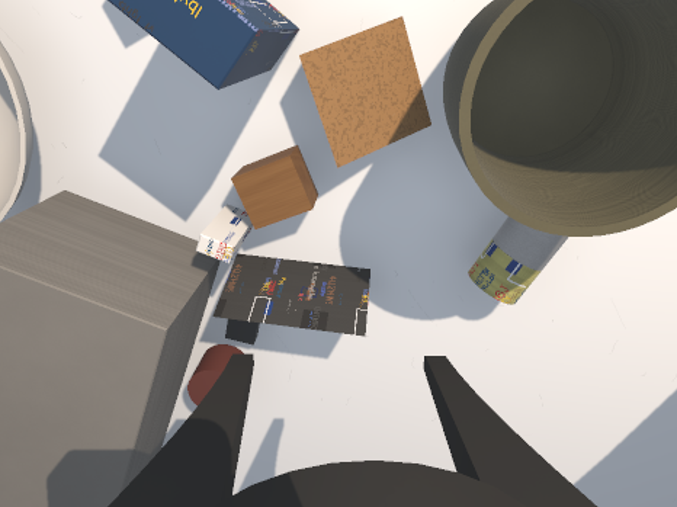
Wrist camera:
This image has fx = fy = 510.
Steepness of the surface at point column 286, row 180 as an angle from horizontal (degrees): 0
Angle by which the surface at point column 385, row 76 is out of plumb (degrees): 59
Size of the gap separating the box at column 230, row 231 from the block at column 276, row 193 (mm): 6
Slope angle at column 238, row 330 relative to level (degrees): 0
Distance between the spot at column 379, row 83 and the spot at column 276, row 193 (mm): 83
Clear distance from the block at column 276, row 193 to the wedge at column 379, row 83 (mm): 23
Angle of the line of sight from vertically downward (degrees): 24
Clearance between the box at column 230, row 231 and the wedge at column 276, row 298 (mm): 18
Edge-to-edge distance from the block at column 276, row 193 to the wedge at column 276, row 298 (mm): 31
